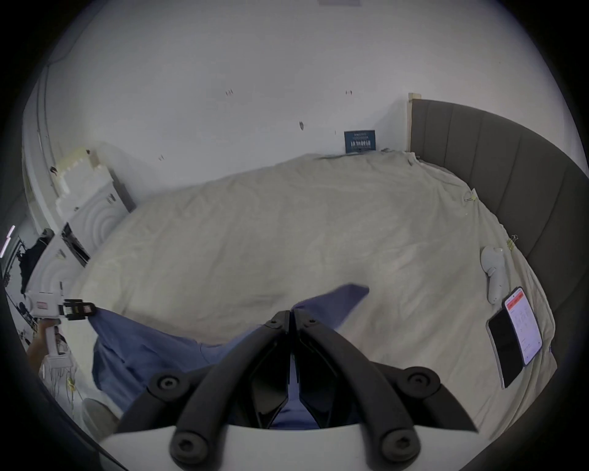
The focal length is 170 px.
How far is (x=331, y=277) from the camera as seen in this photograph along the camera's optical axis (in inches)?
12.12

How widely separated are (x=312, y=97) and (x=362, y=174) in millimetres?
524

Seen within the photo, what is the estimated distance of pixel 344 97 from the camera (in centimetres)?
68.9

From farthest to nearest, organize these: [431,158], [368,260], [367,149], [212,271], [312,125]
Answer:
[367,149] > [312,125] > [431,158] > [212,271] > [368,260]

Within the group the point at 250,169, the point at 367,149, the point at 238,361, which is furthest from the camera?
the point at 250,169

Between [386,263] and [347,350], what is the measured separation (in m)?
0.281

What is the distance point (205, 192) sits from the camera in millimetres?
802

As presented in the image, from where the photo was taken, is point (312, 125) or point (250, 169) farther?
point (250, 169)

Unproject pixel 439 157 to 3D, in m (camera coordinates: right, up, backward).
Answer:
(0.579, 0.313, -0.493)

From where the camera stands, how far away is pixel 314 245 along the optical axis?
375 mm

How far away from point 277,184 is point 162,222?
565mm

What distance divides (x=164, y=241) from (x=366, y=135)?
1.085 m

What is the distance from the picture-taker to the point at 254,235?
1.452ft

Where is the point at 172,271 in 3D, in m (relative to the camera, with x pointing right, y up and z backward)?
(-0.340, -0.099, -0.401)

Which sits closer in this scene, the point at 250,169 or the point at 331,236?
the point at 331,236

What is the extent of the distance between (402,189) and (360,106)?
23.40 inches

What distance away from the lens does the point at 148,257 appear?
47.1 cm

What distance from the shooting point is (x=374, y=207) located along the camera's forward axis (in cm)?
42.5

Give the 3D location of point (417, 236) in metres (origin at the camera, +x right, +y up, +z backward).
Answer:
(0.268, -0.001, -0.321)

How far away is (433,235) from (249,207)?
53.5 centimetres

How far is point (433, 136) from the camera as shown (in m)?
0.496

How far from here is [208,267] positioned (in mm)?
389

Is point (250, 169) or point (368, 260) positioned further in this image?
point (250, 169)
